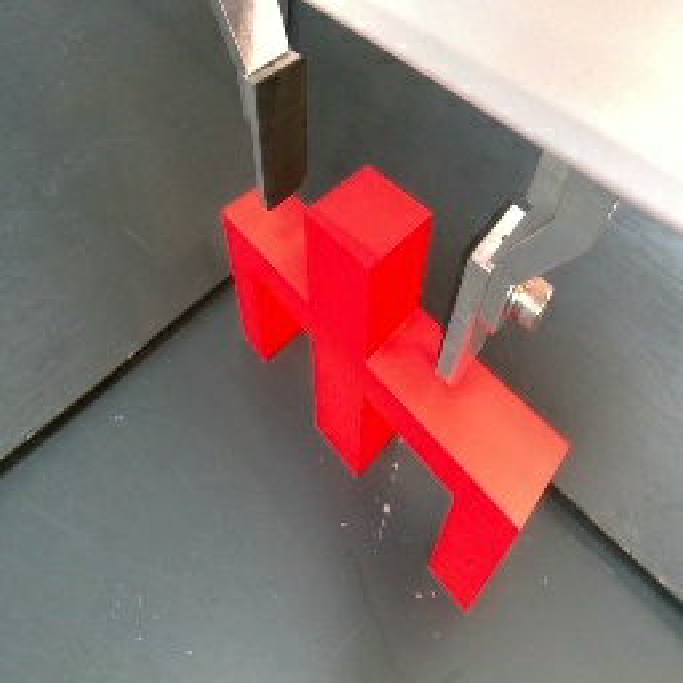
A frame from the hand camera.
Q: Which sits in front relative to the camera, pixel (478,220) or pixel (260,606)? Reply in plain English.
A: Pixel (260,606), by the look of it.
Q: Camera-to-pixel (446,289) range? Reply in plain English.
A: Pixel (446,289) sits about 216 mm away.
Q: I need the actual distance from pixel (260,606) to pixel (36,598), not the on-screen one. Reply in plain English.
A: Just about 95 mm.
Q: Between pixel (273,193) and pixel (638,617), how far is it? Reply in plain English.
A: Straight line: 196 mm.
